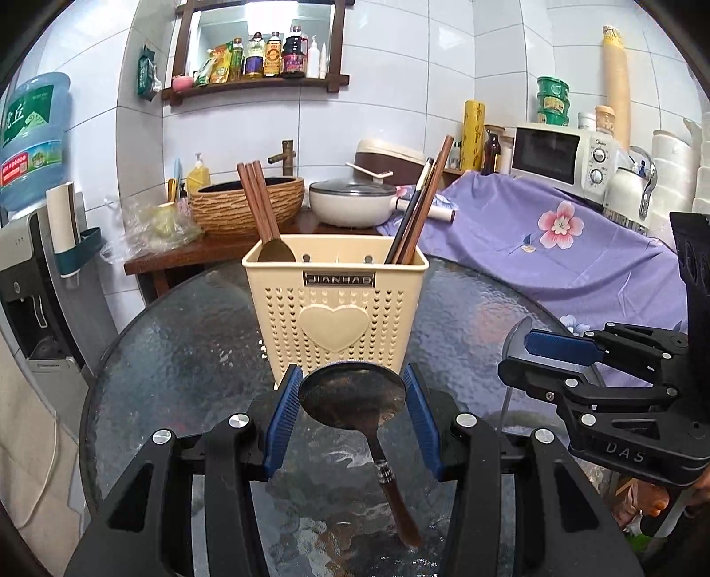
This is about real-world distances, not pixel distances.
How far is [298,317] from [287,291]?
0.025m

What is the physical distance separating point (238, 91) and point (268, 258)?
3.448 feet

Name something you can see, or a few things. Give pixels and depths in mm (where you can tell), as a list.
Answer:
- dark metal spoon (353, 395): 111 mm
- glass table (187, 337)

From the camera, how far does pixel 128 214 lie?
0.571 m

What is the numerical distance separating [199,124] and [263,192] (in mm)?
1000

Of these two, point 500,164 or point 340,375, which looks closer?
point 340,375

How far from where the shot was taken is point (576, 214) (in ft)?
1.913

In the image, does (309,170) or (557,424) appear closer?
(557,424)

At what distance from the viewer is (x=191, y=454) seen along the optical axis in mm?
62

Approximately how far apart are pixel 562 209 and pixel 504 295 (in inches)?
17.97

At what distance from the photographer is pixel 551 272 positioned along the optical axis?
611mm

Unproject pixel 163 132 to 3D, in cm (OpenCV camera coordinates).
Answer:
(-79.1, -69.0, 76.2)

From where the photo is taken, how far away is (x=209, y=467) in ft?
0.176

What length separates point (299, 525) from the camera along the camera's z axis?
0.512 feet

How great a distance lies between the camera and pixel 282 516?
16.1cm

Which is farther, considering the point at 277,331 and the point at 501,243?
the point at 501,243

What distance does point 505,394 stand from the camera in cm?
27.6

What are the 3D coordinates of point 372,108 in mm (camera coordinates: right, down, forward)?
(78, -835, 985)
